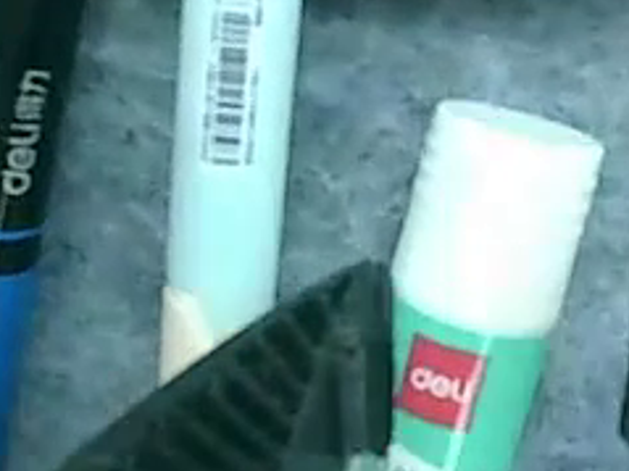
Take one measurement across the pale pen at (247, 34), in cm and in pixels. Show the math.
Real span: about 1.2 cm
Edge pixels: (180, 29), (298, 39)
Span in pixels = sqrt((298 - 180)^2 + (39 - 29)^2) = 118 px
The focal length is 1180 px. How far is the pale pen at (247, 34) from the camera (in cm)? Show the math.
Distance = focal length * real span / span in pixels = 1180 * 1.2 / 118 = 12.0 cm
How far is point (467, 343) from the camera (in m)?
0.128
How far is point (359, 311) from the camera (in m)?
0.123
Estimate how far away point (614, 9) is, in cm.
14.2
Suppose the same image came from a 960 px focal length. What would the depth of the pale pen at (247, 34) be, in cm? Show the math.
Distance = focal length * real span / span in pixels = 960 * 1.2 / 118 = 9.8 cm
